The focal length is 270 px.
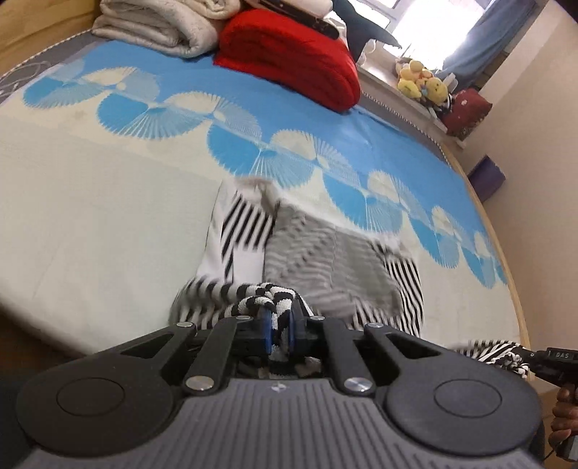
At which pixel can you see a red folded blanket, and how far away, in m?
(289, 57), 0.807 m

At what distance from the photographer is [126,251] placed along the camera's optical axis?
375 millimetres

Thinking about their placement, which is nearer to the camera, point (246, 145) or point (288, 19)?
point (246, 145)

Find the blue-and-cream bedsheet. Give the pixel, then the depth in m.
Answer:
(108,216), 0.387 m

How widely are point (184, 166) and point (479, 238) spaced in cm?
125.8

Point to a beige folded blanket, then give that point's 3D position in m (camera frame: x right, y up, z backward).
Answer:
(159,25), at (-0.454, 0.777, -0.661)

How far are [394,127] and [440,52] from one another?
1.366 m

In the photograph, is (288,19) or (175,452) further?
(288,19)

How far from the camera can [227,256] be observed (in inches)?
17.50

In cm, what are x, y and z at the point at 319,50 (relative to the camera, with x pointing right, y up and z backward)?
(12.5, 66.7, -77.7)

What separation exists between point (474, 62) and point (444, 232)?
175.8cm

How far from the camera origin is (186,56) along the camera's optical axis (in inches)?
29.73

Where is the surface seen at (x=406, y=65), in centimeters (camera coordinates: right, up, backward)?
(82.7, 117.0, -139.1)

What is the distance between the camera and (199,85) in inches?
28.10

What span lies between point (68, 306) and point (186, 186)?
316 mm

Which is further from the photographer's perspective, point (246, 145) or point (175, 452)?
point (246, 145)

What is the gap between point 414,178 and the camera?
40.11 inches

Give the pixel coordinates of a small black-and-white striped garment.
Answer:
(325, 259)

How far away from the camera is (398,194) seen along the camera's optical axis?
2.842 ft

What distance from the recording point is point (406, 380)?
0.189 ft

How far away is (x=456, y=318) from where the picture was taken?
25.80 inches
